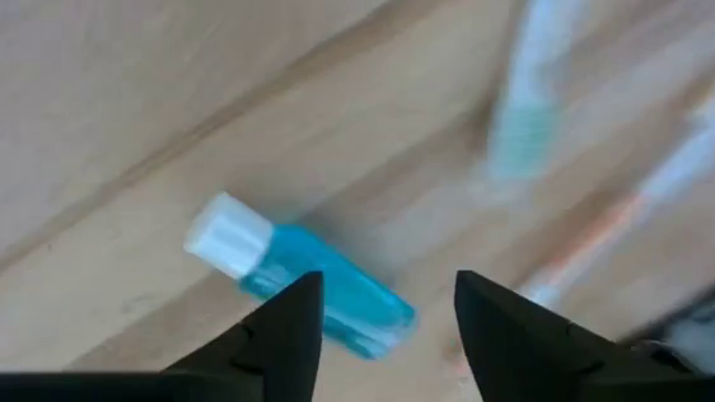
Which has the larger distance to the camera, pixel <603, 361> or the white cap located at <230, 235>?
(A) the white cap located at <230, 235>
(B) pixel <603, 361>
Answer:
(A)
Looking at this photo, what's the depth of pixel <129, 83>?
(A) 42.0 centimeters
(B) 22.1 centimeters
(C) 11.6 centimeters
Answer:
(C)
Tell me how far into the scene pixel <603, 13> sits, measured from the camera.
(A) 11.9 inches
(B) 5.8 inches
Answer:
(B)
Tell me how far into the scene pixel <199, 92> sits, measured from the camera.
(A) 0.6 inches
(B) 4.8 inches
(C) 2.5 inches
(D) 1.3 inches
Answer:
(B)
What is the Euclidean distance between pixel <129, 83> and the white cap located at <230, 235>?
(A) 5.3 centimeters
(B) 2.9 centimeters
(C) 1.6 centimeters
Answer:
(A)
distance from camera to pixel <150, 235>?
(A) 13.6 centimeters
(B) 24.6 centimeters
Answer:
(A)
